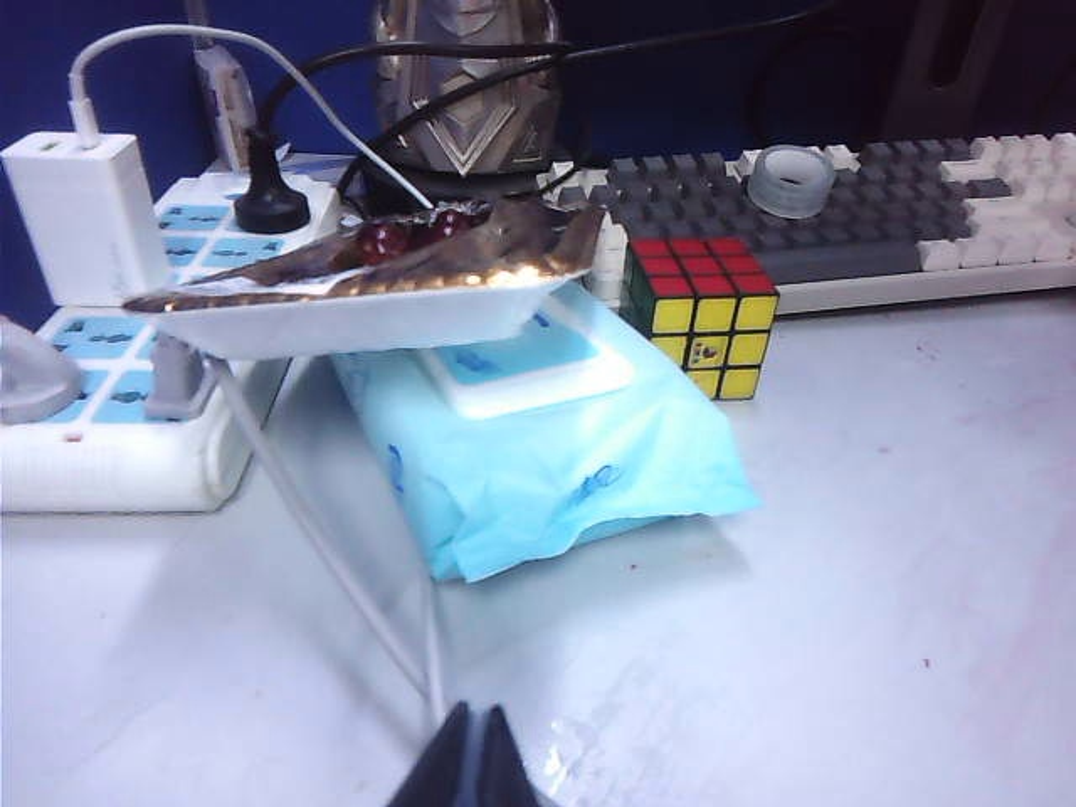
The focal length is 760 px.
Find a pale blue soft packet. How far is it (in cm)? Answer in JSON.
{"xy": [501, 491], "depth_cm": 23.7}
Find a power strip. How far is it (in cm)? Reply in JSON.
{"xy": [98, 458], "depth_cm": 27.1}
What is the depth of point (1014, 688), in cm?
23.8
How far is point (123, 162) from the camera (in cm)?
32.0
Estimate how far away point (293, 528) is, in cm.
28.2
